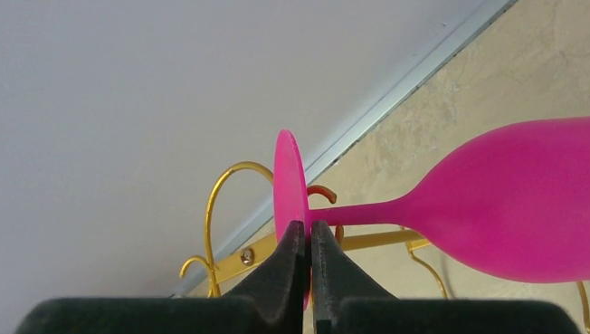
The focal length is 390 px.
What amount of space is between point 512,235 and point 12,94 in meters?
0.366

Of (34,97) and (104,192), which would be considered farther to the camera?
(104,192)

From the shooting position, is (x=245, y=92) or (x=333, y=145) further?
(x=333, y=145)

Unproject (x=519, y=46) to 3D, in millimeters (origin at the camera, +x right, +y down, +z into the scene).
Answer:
(248, -133, 426)

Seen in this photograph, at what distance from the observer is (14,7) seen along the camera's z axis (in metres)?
0.268

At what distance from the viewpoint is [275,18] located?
0.364 metres

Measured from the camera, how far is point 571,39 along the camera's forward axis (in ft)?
1.277

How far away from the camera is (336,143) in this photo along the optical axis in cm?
61.3

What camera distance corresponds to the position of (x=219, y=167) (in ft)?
1.813

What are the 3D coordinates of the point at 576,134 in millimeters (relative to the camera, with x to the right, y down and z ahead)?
(121, -14, 163)

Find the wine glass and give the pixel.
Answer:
(556,199)

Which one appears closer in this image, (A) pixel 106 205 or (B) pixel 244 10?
(B) pixel 244 10

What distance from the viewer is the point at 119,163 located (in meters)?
0.457

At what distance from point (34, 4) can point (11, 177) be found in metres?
0.213

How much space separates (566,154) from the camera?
0.156 meters

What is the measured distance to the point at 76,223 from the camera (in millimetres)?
533

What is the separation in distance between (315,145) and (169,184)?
0.722 ft

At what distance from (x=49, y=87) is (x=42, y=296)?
1.784 ft
